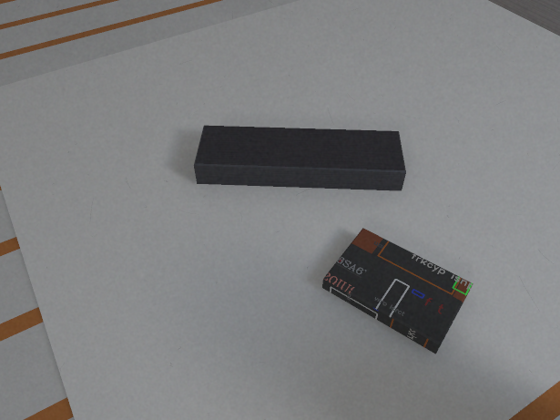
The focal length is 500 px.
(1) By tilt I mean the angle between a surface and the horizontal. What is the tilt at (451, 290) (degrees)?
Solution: 0°
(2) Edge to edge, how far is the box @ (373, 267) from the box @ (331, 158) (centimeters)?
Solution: 3.5 cm
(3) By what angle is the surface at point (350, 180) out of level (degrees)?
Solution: 90°
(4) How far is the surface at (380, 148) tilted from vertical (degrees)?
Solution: 90°
